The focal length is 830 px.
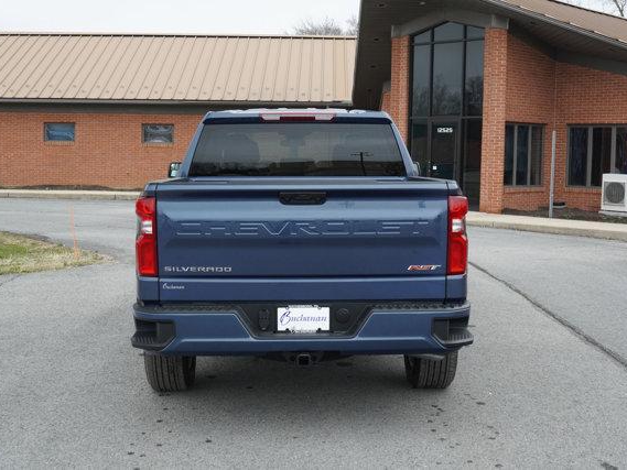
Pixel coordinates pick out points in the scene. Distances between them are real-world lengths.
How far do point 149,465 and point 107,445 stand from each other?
43 cm

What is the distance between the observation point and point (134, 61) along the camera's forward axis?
35.2 metres

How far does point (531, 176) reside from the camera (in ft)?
80.0

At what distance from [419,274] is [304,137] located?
1788 mm

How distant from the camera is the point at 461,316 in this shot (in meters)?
4.85

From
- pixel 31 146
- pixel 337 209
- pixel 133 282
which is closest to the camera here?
pixel 337 209

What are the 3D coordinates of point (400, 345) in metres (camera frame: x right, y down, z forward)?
(0.50, 0.64, 4.81)

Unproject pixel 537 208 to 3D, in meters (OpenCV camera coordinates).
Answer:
(6.56, -0.78, 24.41)

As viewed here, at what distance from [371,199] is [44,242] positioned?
11.6 metres

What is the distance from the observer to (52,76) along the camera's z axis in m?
34.1

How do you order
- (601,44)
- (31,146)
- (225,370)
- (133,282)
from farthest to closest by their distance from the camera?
(31,146)
(601,44)
(133,282)
(225,370)

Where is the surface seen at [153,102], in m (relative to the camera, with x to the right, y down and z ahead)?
(-6.25, -5.17, 32.33)

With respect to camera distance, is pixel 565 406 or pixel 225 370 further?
pixel 225 370

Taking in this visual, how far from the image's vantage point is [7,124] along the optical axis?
3332 cm

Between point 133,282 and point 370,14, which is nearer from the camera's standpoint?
point 133,282

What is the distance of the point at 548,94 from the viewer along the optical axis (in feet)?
79.2

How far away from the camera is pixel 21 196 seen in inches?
1166

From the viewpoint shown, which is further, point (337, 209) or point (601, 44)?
point (601, 44)

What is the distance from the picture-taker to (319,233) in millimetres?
4712

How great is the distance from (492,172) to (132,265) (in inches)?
517

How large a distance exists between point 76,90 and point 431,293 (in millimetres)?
30602

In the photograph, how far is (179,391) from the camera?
5743 millimetres

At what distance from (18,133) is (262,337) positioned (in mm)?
31238
